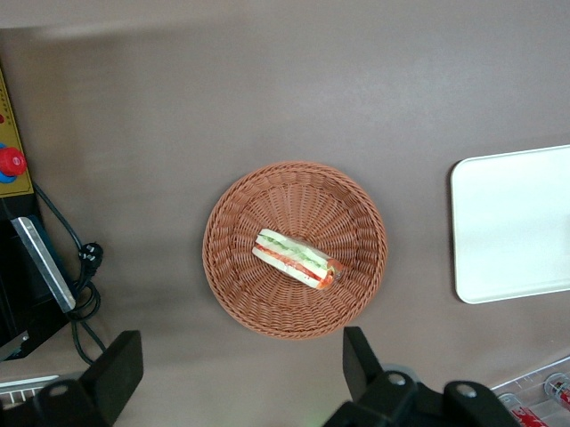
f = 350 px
I'd like to know the distance between point (1, 295) and point (283, 333). In millimetres, please. Number only. -> 399
I want the one farther from the camera, point (158, 56) or point (1, 295). -> point (158, 56)
Tell which is farther away: point (192, 386) or point (18, 119). -> point (192, 386)
Any idea how far point (158, 56) is from point (18, 119)? In millimetres, please. Number only. -> 249
